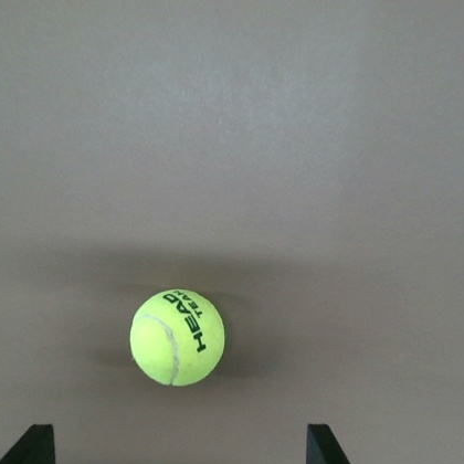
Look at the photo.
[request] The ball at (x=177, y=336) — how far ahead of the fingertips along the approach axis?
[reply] 4.5 in
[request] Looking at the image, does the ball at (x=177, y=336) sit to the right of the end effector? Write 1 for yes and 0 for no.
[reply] 0
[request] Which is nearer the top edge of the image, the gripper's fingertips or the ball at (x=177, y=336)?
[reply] the ball at (x=177, y=336)
